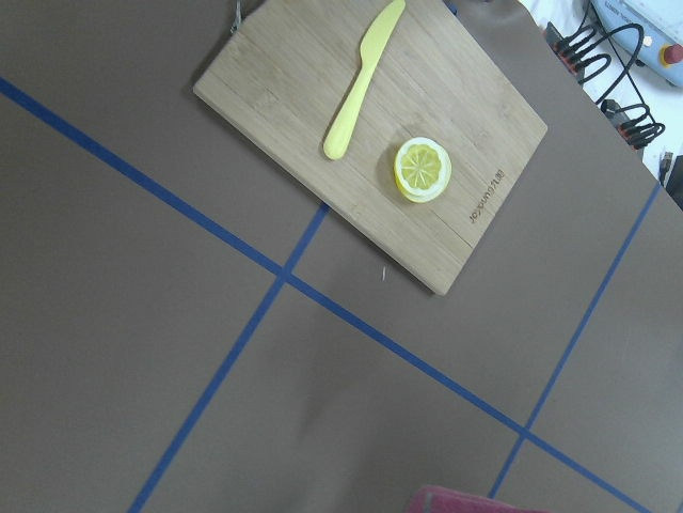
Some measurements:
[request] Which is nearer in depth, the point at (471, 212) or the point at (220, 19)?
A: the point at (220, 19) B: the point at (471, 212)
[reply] A
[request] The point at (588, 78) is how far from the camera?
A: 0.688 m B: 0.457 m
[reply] A
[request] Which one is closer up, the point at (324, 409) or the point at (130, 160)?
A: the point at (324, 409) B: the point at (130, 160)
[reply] B
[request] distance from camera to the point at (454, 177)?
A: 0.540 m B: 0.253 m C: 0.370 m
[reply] A
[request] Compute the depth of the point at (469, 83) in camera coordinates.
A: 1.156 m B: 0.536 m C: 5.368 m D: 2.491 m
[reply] B
